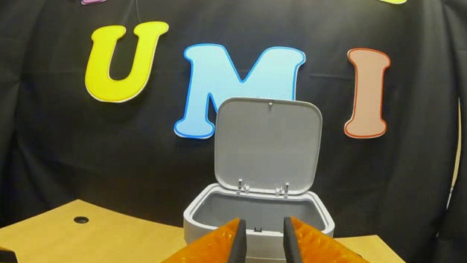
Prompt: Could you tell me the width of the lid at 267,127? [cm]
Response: 19.0 cm

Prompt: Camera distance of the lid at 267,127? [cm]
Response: 41.8 cm

